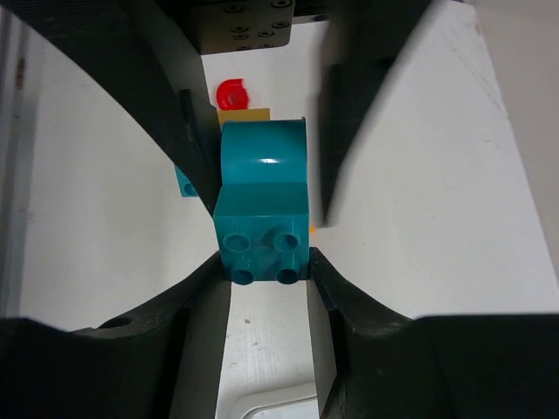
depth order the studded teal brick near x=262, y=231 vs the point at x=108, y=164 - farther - the point at x=108, y=164
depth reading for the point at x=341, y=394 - 67 mm
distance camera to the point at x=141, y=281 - 343 mm
